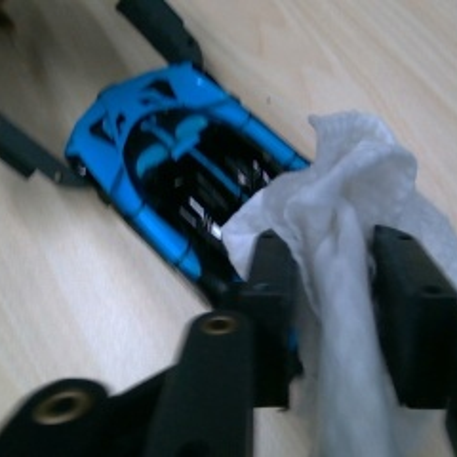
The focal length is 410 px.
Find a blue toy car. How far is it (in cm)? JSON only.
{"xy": [174, 153], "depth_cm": 15.5}
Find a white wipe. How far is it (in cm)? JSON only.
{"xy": [322, 204], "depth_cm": 9.3}
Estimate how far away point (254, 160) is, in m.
0.155
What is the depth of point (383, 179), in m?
0.098
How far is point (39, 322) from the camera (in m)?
0.157
